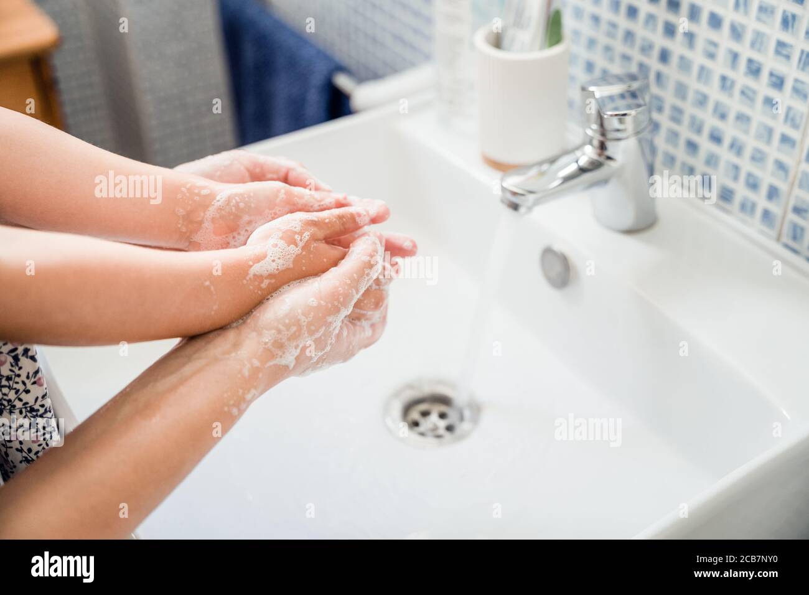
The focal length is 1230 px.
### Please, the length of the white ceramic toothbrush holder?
0.107 m

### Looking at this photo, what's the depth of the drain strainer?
0.903 m

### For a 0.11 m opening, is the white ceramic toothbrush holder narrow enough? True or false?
True

